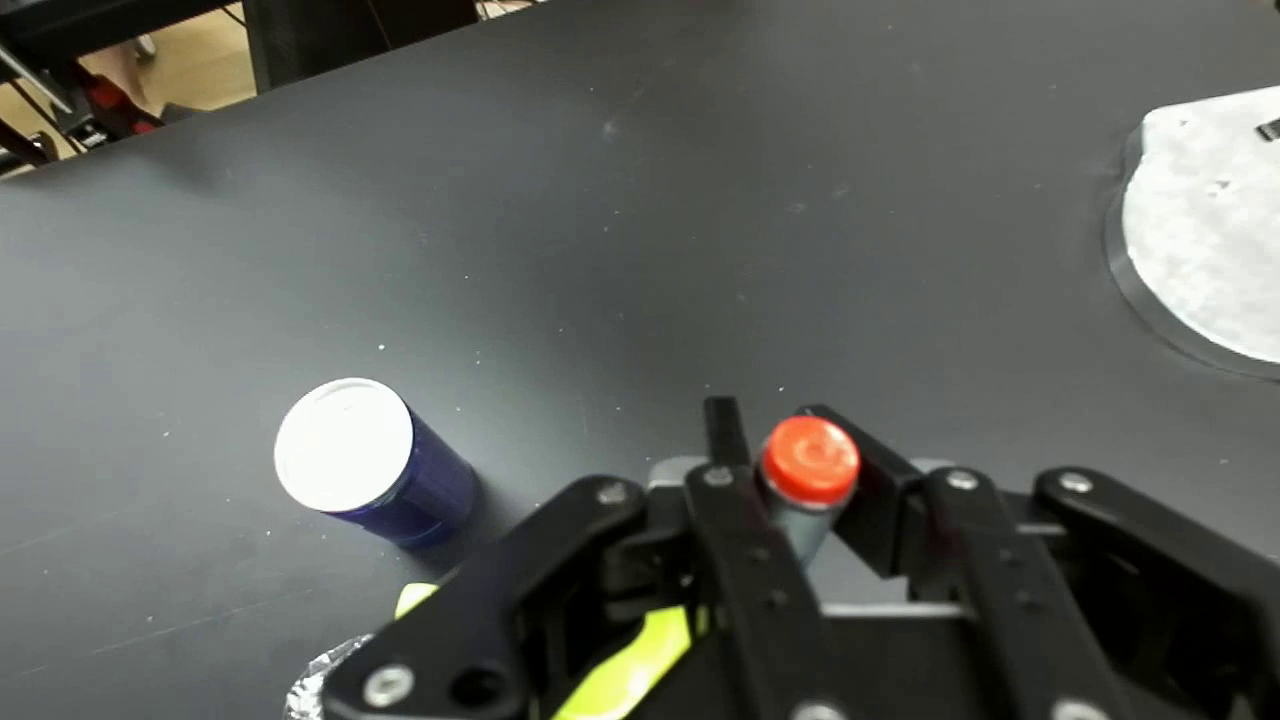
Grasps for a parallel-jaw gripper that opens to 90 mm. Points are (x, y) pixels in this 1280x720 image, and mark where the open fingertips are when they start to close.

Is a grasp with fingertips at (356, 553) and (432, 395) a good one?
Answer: Yes

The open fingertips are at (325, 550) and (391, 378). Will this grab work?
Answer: Yes

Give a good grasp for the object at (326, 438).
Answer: [[315, 541], [430, 393]]

